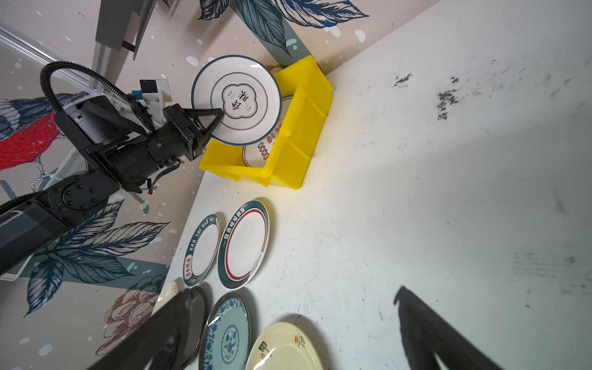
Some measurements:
### how far away is point (x=398, y=283) from the camera in this shot
0.24 m.

### Please identify which of point (x=102, y=232) and point (x=469, y=63) is nearest the camera.
Point (x=469, y=63).

### Next, the distance between point (x=322, y=288) and point (x=102, y=232).
0.75 m.

### quick q: point (x=149, y=43) under 0.3 m from the cam?
No.

### How far apart are point (x=149, y=43) and point (x=398, y=283) in real space, point to point?
0.76 m.

### From this vantage point, how far off is point (x=400, y=260)?
0.25 m.

### what is distance of point (x=322, y=288) to the camera
0.30 m.

### Distance between point (x=273, y=341) and point (x=469, y=63) please
0.46 m.

